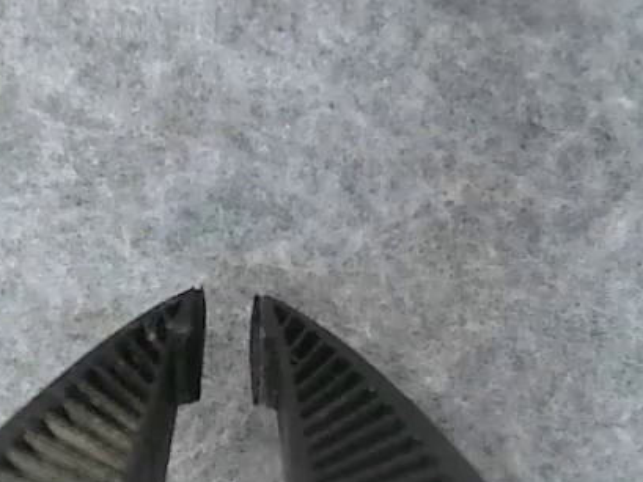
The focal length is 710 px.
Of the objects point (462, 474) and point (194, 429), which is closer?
point (462, 474)

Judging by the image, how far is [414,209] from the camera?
0.144 m

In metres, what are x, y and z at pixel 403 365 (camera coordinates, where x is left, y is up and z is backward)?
(-0.016, -0.024, -0.143)

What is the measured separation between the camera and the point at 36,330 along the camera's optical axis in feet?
0.436

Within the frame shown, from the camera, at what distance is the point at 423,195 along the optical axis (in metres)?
0.144

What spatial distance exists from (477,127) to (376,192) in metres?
0.025

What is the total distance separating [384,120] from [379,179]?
1.2 centimetres

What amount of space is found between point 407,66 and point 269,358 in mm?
67

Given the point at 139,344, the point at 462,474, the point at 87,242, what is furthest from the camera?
the point at 87,242

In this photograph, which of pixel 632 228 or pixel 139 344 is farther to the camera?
pixel 632 228

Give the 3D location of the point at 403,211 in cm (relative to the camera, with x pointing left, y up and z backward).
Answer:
(-1.6, 0.6, -14.4)

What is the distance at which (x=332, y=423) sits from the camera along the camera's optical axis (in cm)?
10.0

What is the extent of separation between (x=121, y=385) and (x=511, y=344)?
0.262 ft

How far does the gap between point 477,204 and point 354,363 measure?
0.167 ft

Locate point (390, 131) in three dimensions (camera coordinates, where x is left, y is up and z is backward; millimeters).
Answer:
(-14, 22, -144)

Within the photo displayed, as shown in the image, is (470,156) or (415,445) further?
(470,156)

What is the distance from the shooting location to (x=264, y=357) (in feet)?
0.387

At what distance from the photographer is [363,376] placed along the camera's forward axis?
4.29 inches

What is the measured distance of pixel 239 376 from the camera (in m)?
0.138

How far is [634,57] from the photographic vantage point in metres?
0.152

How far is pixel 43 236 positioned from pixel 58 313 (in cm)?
1.5

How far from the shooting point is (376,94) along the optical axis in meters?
0.144

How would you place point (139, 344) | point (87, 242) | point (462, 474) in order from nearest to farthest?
point (462, 474) → point (139, 344) → point (87, 242)
